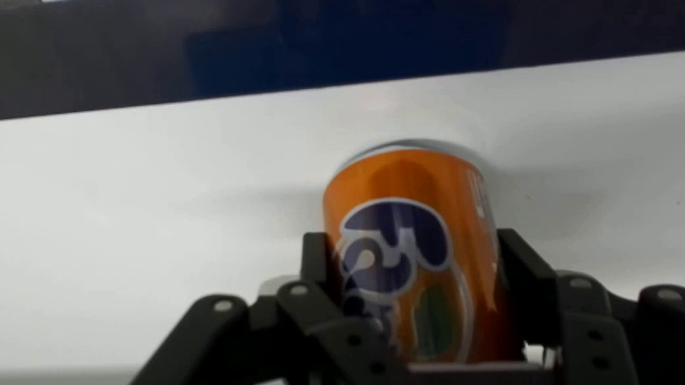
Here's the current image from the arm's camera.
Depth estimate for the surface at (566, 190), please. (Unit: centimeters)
18.4 cm
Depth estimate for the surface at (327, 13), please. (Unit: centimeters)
16.9 cm
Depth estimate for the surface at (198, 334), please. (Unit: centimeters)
10.3 cm
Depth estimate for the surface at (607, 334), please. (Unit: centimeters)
9.5 cm
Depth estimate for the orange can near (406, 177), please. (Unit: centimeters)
15.0 cm
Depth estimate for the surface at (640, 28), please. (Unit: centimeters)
14.6 cm
